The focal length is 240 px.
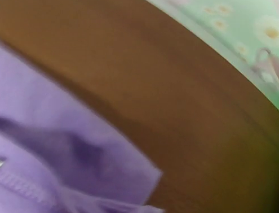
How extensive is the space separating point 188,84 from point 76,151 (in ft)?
0.34

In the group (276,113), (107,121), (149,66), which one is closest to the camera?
(107,121)

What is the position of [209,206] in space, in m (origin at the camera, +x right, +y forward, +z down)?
(0.053, 0.166, 0.077)

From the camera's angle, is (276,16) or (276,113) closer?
(276,16)

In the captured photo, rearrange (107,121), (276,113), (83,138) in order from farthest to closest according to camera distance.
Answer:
1. (276,113)
2. (107,121)
3. (83,138)

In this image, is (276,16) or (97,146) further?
(276,16)

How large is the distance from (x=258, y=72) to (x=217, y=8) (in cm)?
9.2

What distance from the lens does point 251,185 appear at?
0.610ft

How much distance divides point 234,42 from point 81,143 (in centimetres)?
19.6

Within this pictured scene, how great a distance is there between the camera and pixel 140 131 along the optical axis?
0.16 metres

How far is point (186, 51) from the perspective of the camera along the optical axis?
7.60 inches

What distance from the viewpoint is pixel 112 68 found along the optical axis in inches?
6.49

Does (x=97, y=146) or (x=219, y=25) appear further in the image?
(x=219, y=25)

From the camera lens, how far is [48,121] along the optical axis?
0.403 ft

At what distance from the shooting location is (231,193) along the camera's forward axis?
17.6cm

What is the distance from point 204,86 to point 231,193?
92mm

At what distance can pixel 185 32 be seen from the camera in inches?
7.79

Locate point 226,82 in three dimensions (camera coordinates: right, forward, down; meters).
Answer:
(0.077, 0.202, -0.022)

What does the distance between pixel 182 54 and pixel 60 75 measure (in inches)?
3.88

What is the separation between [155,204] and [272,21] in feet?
0.63

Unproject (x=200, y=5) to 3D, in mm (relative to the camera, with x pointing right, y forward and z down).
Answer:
(60, 221, -104)

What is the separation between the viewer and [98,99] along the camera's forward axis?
15.6 centimetres

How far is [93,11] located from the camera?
0.17m
